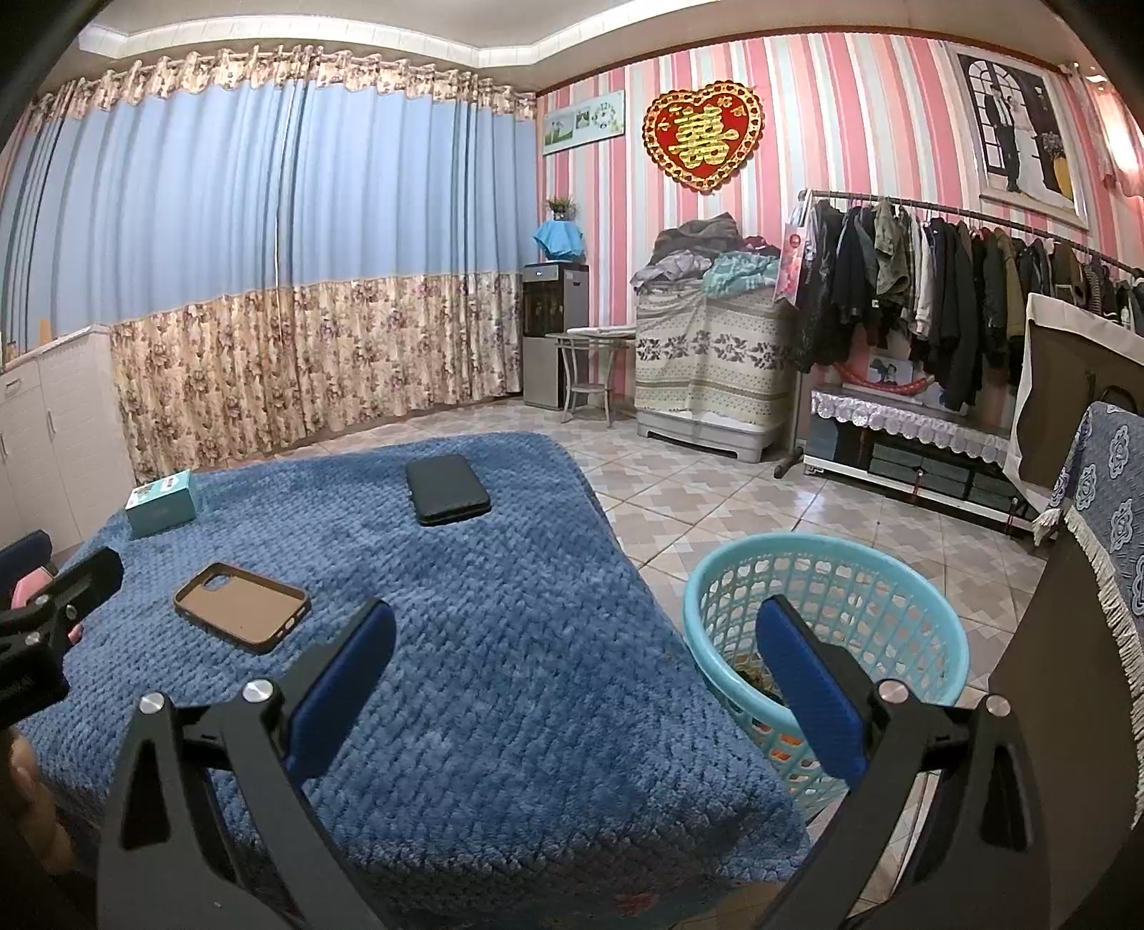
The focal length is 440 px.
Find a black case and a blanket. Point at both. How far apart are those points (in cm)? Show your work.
Black case: pixel (447, 488), depth ≈ 48.3 cm
Blanket: pixel (465, 644), depth ≈ 28.0 cm
Offset in the image plane ≈ 12.0 cm
Depth offset = 48.3 - 28.0 = 20.3 cm
Distance = √(offset in the image plane² + depth offset²) = √(12.0² + 20.3²) = 23.6 cm
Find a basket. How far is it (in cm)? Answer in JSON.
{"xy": [823, 573], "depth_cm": 38.7}
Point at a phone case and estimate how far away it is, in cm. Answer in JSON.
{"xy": [242, 609], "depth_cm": 28.0}
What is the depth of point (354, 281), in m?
2.237
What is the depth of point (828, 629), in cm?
38.9
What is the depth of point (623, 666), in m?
0.259
